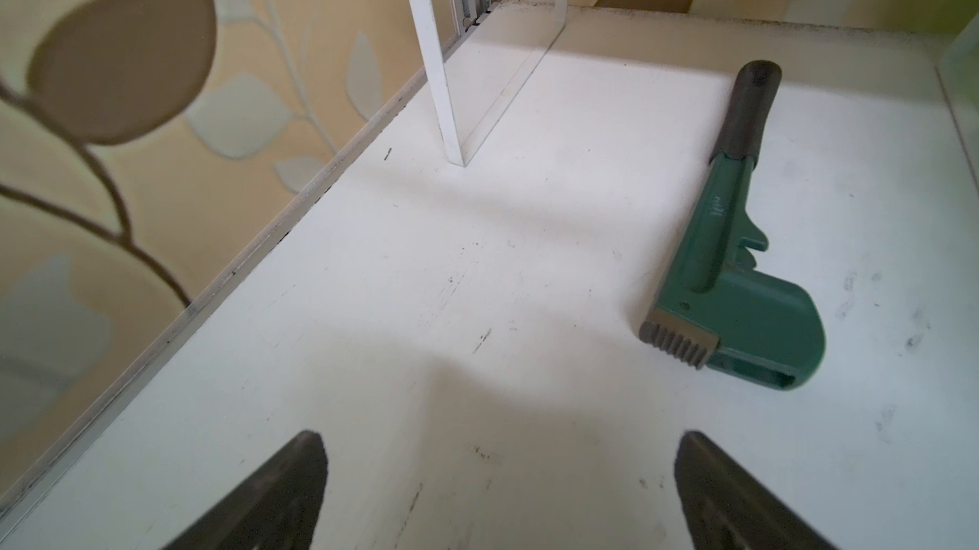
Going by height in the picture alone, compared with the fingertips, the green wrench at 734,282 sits higher.
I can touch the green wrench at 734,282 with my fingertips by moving 9.9 cm to the right, 0.8 cm up and 6.6 cm forward.
